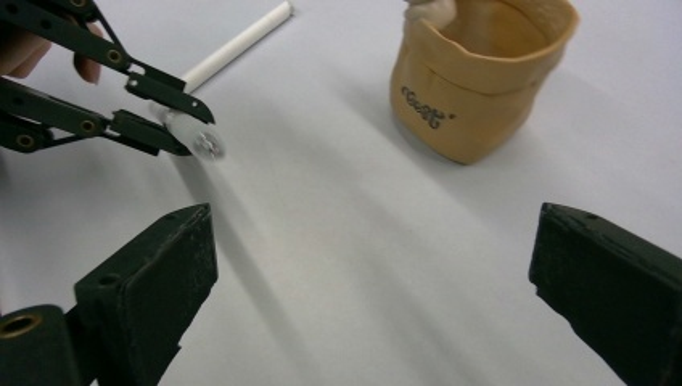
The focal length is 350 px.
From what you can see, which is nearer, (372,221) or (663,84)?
(372,221)

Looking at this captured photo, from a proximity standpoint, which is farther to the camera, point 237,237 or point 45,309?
point 237,237

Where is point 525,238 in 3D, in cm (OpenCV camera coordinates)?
(9.9, 2.5, 18.6)

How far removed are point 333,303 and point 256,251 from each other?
5.2 centimetres

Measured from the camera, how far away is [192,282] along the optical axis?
0.081m

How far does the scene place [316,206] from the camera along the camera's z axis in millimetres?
207

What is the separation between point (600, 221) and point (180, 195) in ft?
0.695

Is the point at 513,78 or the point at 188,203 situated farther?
the point at 188,203

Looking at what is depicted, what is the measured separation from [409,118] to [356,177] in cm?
4.8

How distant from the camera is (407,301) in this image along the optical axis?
0.174 meters

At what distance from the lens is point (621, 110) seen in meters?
0.225

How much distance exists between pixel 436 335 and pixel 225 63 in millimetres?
246

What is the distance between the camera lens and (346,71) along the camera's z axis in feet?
0.868

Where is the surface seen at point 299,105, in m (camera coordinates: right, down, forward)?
(-0.029, -0.062, 0.250)

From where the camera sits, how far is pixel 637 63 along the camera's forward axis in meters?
0.244

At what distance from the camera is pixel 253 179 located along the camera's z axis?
220 millimetres

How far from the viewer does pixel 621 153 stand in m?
0.209
